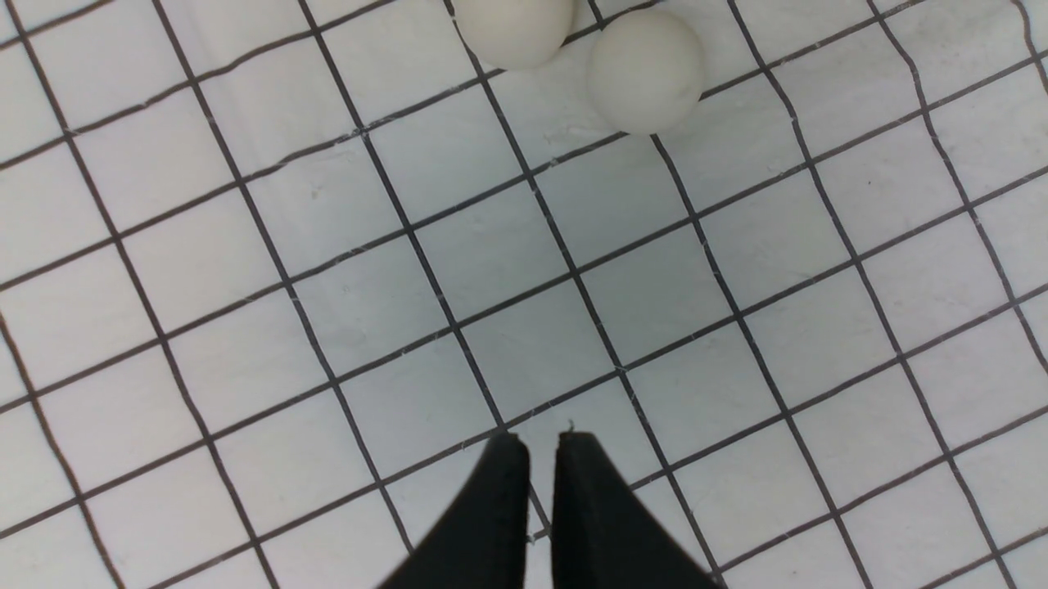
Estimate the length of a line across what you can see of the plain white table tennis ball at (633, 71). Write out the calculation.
Real size ≈ 3.8 cm
Opposite edges: (587, 71), (703, 71)
Size in the image = 703 - 587 = 116 px
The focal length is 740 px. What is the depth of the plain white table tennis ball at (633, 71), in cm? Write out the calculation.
Depth = focal length * real size / size in the image = 740 * 3.8 / 116 = 24.2 cm
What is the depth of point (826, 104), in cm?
27.1
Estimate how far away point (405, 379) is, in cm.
26.0
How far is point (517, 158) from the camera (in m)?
0.27
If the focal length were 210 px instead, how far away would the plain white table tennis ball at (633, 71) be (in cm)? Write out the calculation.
Depth = focal length * real size / size in the image = 210 * 3.8 / 116 = 6.9 cm
